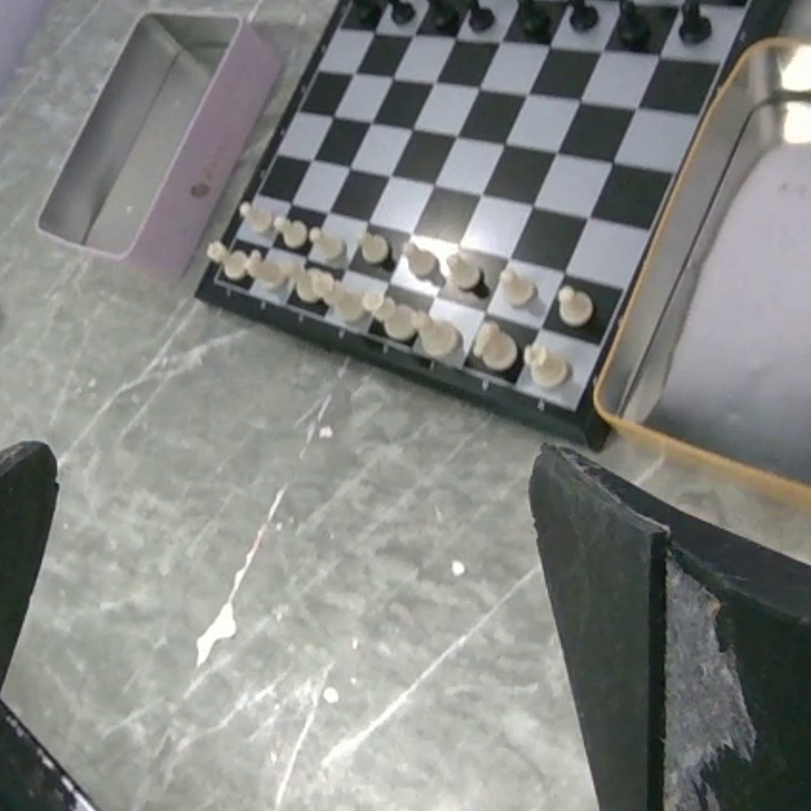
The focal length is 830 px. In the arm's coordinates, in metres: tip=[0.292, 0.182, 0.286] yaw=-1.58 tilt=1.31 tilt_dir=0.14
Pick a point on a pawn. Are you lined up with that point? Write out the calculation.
Pawn: at (575, 310)
Going straight down, the gripper lands at: (622, 606)
Gap right in the picture ≈ 0.001 m
Gap up in the picture ≈ 0.139 m
Picture right, in the arm's axes = (cos(yaw), sin(yaw)) = (cos(-1.58), sin(-1.58)) = (-0.009, -1.000)
Picture up, in the arm's axes = (-sin(yaw), cos(yaw)) = (1.000, -0.009)
Move = gap right × picture right + gap up × picture up = 0.001 × (-0.009, -1.000) + 0.139 × (1.000, -0.009) = (0.139, -0.002) m
New position = tip + move = (0.292, 0.182) + (0.139, -0.002) = (0.431, 0.180) m
Distance to move = √(0.139² + (-0.002)²) = 0.139 m
Lined up (within 0.02 m)? 0.139 ≥ 0.02, so no
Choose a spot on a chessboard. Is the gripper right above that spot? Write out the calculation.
Chessboard: at (436, 239)
Going straight down, the gripper lands at: (622, 606)
Gap right in the picture ≈ -0.072 m
Gap up in the picture ≈ 0.202 m
Picture right, in the arm's axes = (cos(yaw), sin(yaw)) = (cos(-1.58), sin(-1.58)) = (-0.009, -1.000)
Picture up, in the arm's axes = (-sin(yaw), cos(yaw)) = (1.000, -0.009)
Move = gap right × picture right + gap up × picture up = -0.072 × (-0.009, -1.000) + 0.202 × (1.000, -0.009) = (0.203, 0.070) m
New position = tip + move = (0.292, 0.182) + (0.203, 0.070) = (0.495, 0.252) m
Distance to move = √(0.203² + 0.070²) = 0.215 m
Lined up (within 0.02 m)? 0.215 ≥ 0.02, so no
